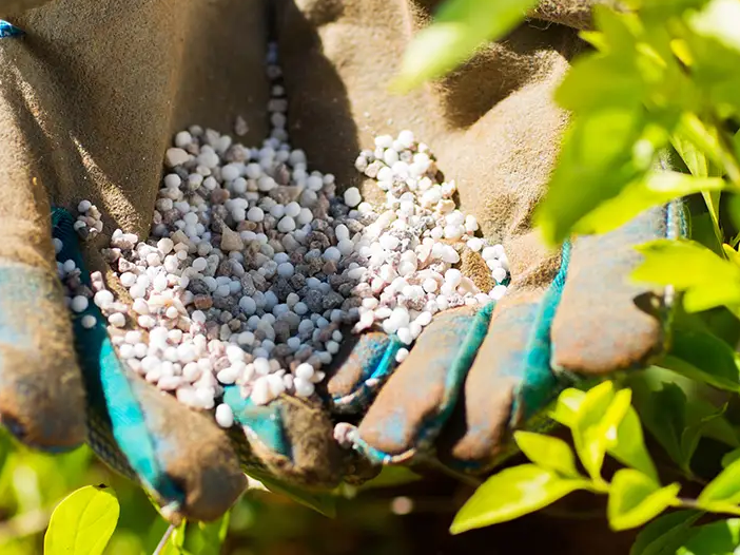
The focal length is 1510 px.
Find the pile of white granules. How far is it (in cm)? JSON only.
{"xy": [277, 265], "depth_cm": 40.8}
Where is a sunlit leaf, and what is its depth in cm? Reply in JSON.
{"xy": [471, 21], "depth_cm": 26.6}
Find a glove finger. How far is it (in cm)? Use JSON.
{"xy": [7, 273], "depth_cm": 34.5}
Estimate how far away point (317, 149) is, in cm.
45.2
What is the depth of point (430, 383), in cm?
35.2
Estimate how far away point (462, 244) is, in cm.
40.5
